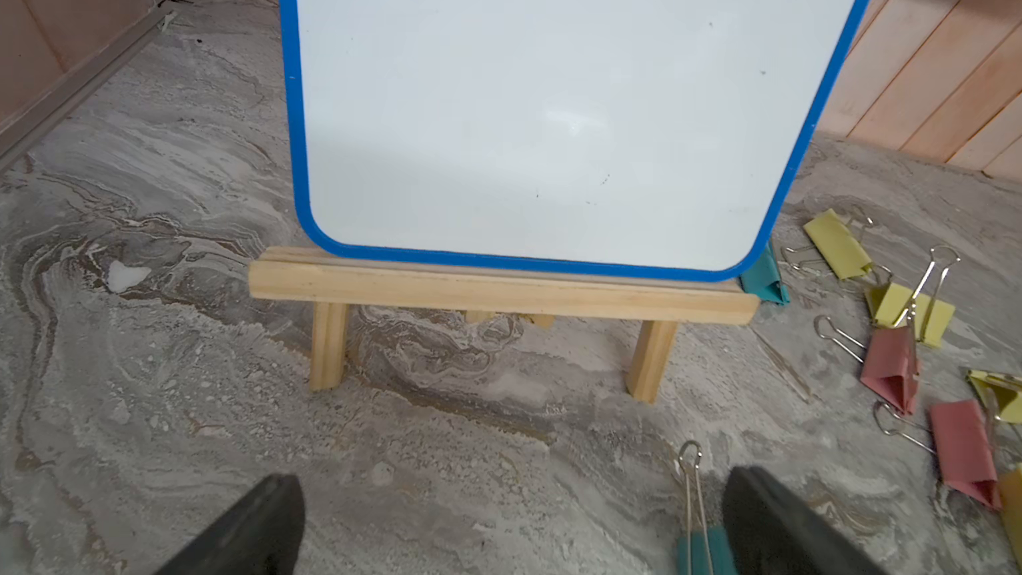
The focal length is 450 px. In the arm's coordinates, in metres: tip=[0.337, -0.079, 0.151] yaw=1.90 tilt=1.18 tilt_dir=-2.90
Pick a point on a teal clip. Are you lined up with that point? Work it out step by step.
Teal clip: pixel (710, 569)
Going straight down, the gripper lands at: (452, 565)
Error right in the picture ≈ 0.108 m
Error up in the picture ≈ -0.003 m
Picture right, in the arm's axes = (cos(yaw), sin(yaw)) = (cos(1.90), sin(1.90)) = (-0.323, 0.946)
Picture up, in the arm's axes = (-sin(yaw), cos(yaw)) = (-0.946, -0.323)
Move = error right × picture right + error up × picture up = 0.108 × (-0.323, 0.946) + (-0.003) × (-0.946, -0.323) = (-0.032, 0.103) m
New position = tip + move = (0.337, -0.079) + (-0.032, 0.103) = (0.305, 0.024) m
Length of the move = √((-0.032)² + 0.103²) = 0.108 m
Lined up (within 0.02 m)? 0.108 ≥ 0.02, so no
